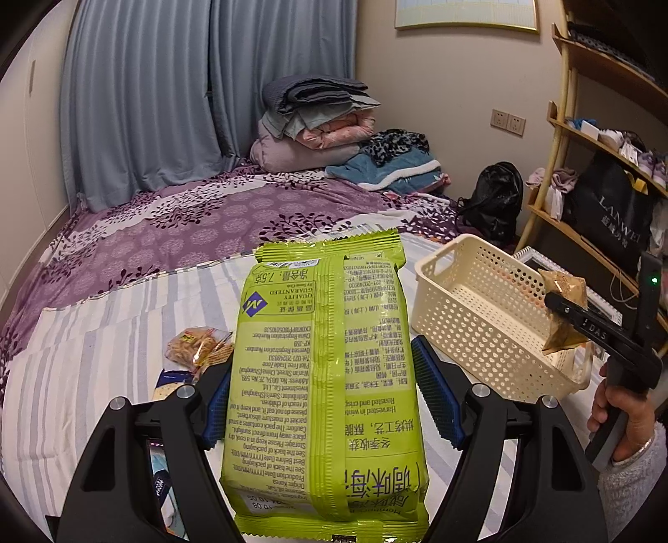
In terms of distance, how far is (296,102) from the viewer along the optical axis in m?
1.033

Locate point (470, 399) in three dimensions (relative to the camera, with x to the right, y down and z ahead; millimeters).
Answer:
(44, 39, 65)

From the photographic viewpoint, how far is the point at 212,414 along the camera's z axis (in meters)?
0.067

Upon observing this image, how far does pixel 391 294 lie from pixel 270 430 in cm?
6.5

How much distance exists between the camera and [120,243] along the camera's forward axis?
69.8 centimetres

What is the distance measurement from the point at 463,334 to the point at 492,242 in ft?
2.242

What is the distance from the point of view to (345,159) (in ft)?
4.345

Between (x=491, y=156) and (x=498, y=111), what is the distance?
0.229 metres

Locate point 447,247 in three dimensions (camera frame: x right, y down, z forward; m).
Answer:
(0.185, -0.042, 0.377)

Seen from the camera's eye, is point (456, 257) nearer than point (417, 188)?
Yes

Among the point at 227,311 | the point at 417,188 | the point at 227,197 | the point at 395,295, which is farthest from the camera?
the point at 417,188

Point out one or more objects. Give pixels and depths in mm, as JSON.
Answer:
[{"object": "large green snack packet", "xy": [326, 376], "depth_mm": 80}, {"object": "basket", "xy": [480, 318], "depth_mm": 258}]

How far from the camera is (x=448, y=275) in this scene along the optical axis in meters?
0.417

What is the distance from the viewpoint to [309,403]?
0.075 metres

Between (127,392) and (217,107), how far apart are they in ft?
4.488

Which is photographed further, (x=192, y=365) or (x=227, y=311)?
(x=227, y=311)

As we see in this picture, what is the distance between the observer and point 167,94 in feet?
2.869

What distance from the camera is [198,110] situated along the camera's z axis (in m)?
1.006
